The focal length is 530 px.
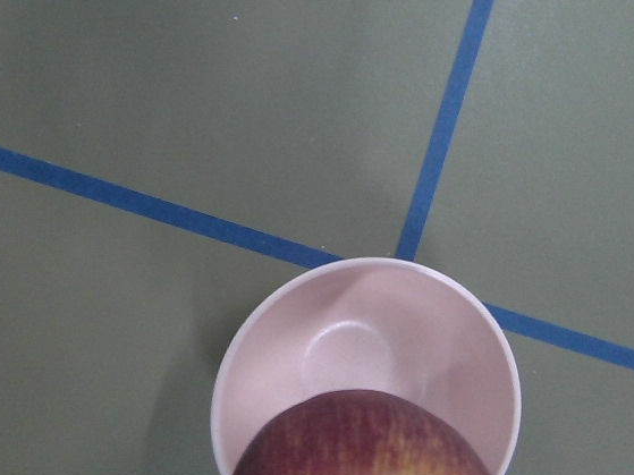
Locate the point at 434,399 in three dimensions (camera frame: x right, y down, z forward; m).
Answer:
(0.055, 0.076, 0.246)

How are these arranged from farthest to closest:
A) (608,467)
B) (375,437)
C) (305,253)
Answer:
(608,467)
(305,253)
(375,437)

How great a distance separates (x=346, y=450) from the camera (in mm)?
141

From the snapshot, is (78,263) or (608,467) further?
(608,467)

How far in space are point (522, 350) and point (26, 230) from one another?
9.73 inches

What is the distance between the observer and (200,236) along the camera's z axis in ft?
0.819

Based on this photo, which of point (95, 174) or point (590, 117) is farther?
point (590, 117)

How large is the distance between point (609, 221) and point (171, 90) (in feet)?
0.740

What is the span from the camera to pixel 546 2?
0.850 ft

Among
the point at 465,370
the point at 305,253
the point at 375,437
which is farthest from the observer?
the point at 305,253

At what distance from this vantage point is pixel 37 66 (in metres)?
0.239

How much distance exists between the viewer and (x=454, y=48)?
256 millimetres

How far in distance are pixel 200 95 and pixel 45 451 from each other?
18.4 cm

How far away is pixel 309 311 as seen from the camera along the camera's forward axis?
237mm

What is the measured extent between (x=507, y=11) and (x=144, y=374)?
248mm

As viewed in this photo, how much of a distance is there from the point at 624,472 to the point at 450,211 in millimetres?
169

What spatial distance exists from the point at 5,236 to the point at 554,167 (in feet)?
0.869

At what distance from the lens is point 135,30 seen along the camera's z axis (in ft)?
0.794

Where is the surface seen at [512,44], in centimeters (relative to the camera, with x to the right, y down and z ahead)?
(9.5, -9.4, 25.9)

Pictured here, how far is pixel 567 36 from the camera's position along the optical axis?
0.856ft

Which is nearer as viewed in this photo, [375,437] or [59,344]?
[375,437]

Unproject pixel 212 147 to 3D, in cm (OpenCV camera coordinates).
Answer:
(-4.9, -4.2, 24.8)

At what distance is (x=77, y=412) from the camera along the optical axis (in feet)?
0.815
